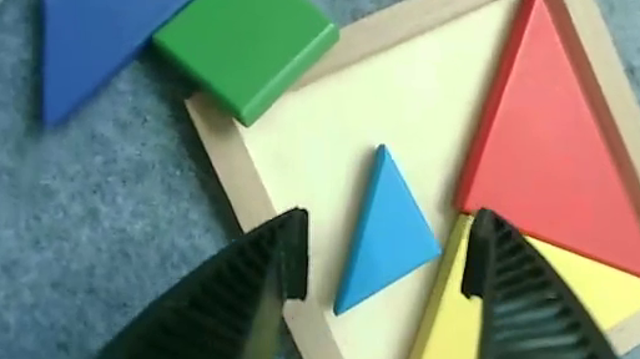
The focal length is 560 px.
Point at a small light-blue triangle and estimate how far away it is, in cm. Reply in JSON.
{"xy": [384, 232], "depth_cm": 15.6}
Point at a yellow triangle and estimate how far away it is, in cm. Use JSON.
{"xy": [611, 291], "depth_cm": 16.6}
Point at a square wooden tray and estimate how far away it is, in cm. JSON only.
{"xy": [431, 10], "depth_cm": 16.0}
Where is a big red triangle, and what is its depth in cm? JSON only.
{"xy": [558, 151], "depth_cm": 16.4}
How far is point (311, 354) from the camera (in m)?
0.154
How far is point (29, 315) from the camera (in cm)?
14.8
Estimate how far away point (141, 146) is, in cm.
15.4
